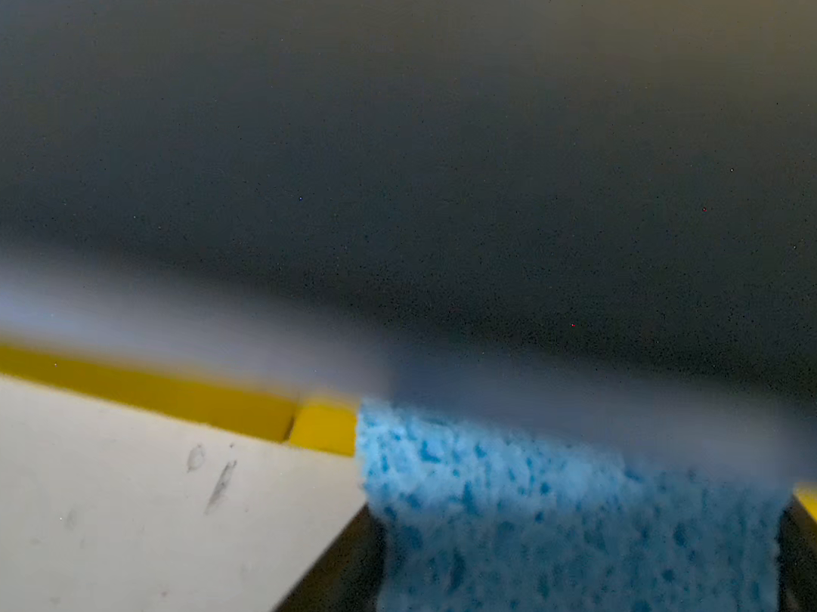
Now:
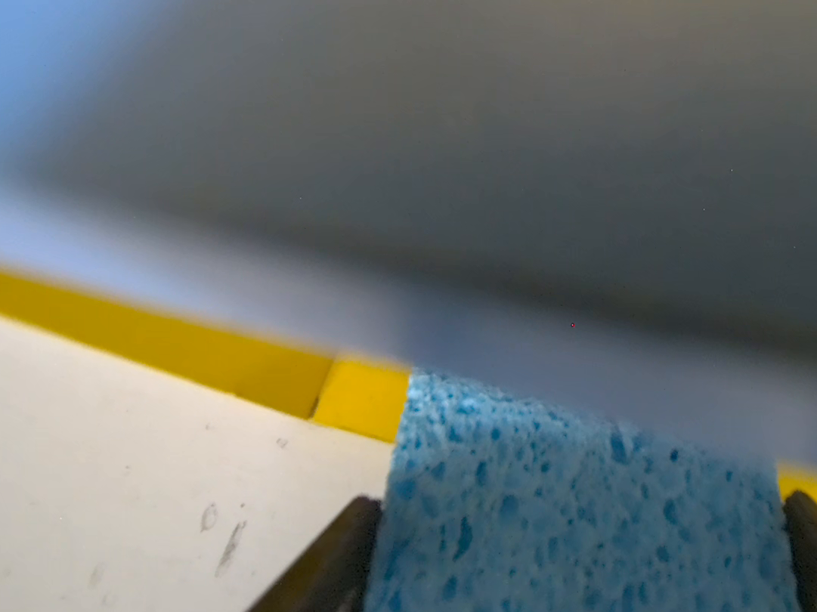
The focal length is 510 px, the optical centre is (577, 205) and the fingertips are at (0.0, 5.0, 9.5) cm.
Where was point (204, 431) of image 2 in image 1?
[178, 453]
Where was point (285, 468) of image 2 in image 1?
[264, 489]
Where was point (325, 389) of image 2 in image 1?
[298, 414]
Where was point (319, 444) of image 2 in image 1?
[298, 465]
